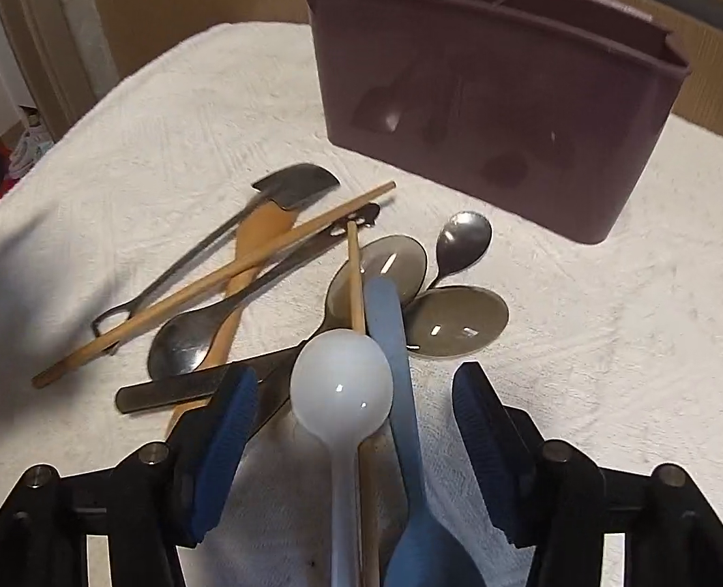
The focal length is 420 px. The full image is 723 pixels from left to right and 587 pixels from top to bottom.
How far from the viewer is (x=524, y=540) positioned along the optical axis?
68mm

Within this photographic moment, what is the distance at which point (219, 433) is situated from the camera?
0.087 meters

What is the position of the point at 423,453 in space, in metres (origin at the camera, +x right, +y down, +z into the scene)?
(0.022, 0.057, 0.142)

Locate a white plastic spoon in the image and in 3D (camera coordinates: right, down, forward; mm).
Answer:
(341, 399), at (-6, 34, 132)

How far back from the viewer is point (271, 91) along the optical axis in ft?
0.953

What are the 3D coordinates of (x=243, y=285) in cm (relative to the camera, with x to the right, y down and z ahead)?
(-5.3, -0.3, 18.3)

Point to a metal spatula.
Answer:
[290,191]

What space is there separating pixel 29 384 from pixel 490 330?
21.8cm

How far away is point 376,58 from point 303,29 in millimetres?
257

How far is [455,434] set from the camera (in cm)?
14.5

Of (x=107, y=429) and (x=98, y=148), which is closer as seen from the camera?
(x=107, y=429)

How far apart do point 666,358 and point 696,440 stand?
0.136ft

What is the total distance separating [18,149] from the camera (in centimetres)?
115.7

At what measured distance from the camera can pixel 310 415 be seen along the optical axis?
0.132 metres

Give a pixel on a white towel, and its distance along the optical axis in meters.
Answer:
(631,344), 0.159 meters

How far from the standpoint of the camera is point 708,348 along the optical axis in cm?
15.2

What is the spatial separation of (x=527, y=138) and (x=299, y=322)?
0.129m

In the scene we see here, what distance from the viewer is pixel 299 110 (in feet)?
0.885

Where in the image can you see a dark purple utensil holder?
(494, 106)

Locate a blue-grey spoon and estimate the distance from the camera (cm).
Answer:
(426,583), 10.9 cm

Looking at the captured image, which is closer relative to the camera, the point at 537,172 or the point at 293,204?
the point at 537,172
